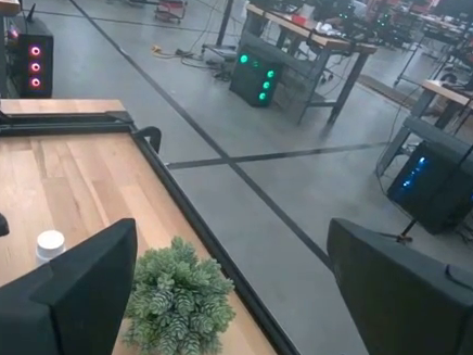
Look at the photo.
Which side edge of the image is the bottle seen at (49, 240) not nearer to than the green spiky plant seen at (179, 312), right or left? right
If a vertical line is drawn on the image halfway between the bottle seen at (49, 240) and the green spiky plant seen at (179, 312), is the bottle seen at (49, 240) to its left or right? left
